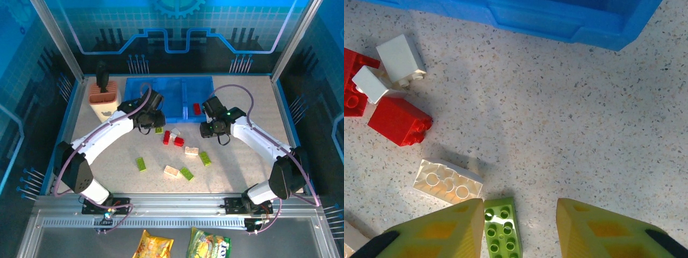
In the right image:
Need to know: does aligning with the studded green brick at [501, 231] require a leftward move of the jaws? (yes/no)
Yes.
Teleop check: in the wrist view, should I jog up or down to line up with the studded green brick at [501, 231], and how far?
10.7 cm down.
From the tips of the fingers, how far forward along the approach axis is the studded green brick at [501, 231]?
Around 7.2 cm.
